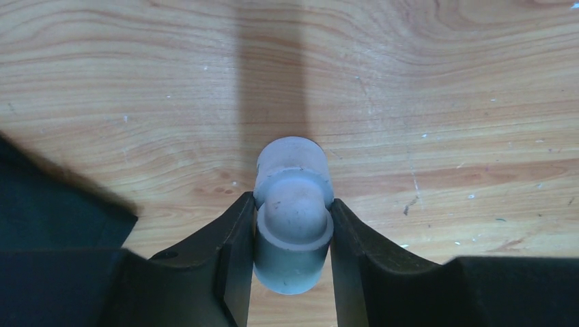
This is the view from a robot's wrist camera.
Prompt: Report fingertip-to-short white pipe fitting at (294, 190) range. [centimeters] No need to be exact. Just the number.
Response: 3

Prompt: Please say distance from gripper finger tip until the black cloth at (57, 217). [centimeters] No need to be exact. Just the number.
Response: 13

